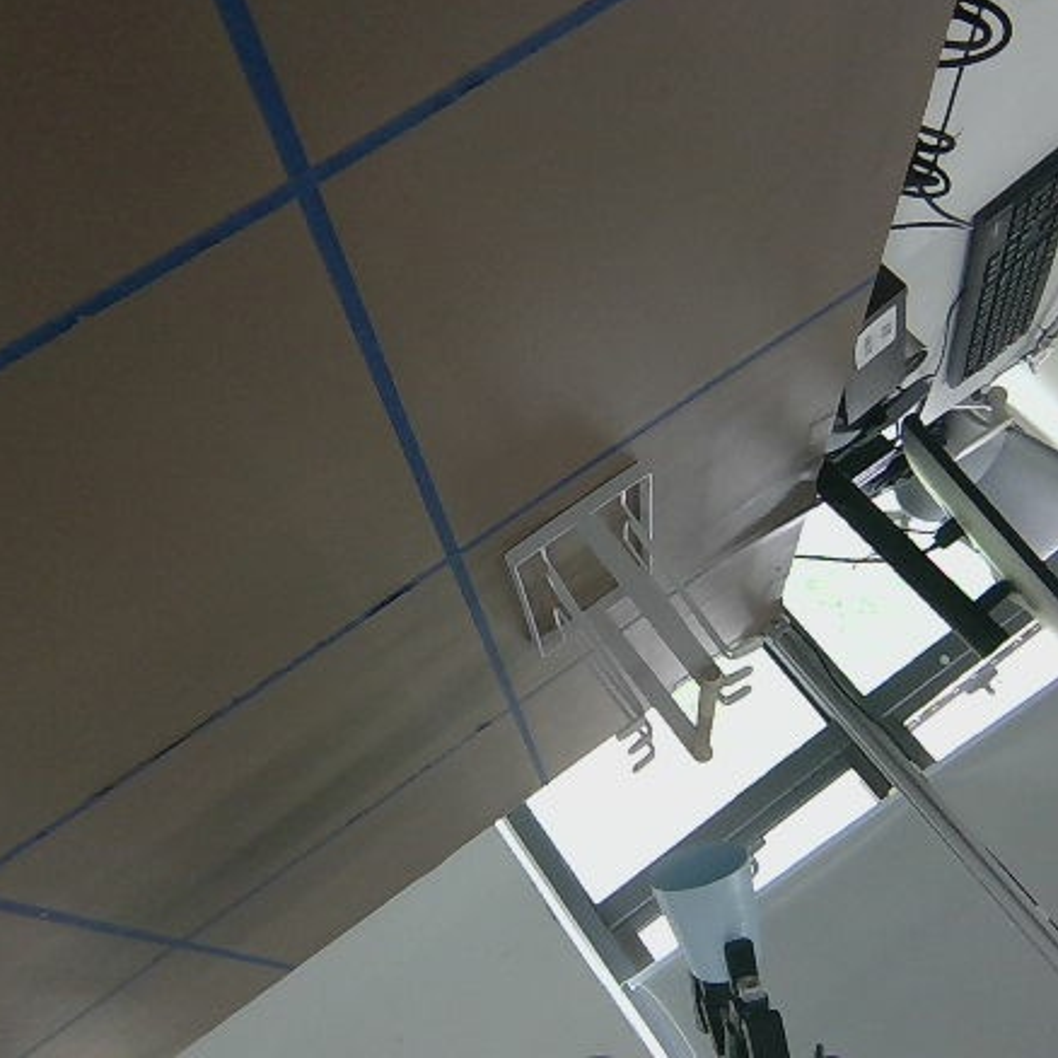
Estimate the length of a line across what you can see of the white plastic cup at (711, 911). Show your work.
Physical size ≈ 7.0 cm
Edge pixels: (666, 916), (755, 908)
Size in the image = √((755 − 666)² + (916 − 908)²) = 89 px
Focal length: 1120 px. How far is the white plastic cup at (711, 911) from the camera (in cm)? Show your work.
Depth = focal length × physical size / size in the image = 1120 × 7.0 / 89 = 88.1 cm
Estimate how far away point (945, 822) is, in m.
1.425
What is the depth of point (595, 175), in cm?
56.7
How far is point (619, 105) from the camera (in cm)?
53.6
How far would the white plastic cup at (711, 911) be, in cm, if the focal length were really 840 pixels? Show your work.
Depth = focal length × physical size / size in the image = 840 × 7.0 / 89 = 66.1 cm
